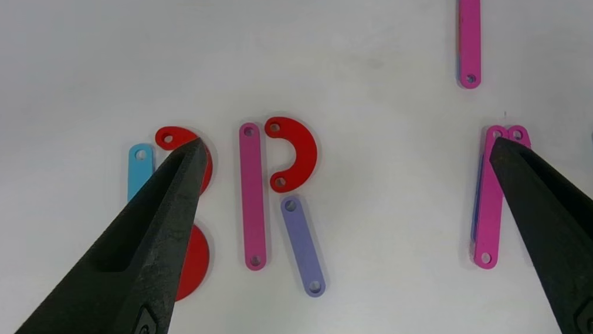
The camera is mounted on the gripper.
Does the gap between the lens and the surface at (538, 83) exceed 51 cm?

No

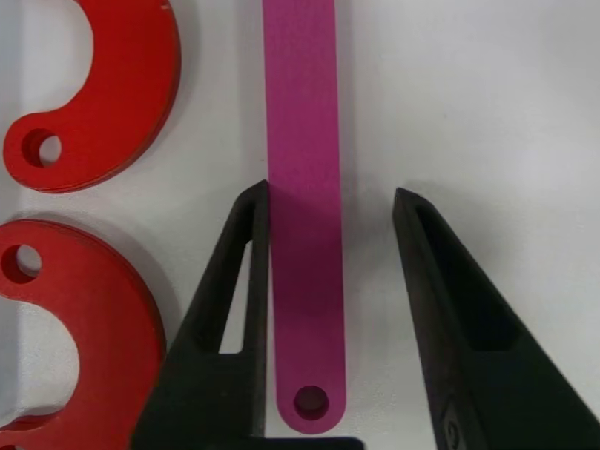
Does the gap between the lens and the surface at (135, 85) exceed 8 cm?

Yes

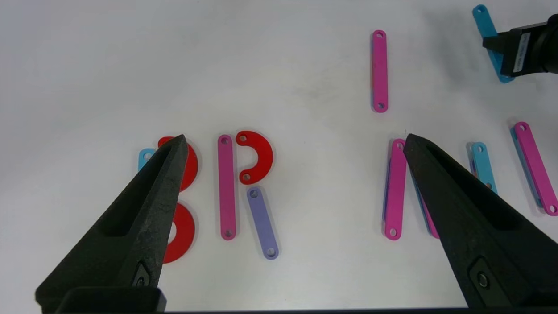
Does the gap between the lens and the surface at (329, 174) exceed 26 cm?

Yes

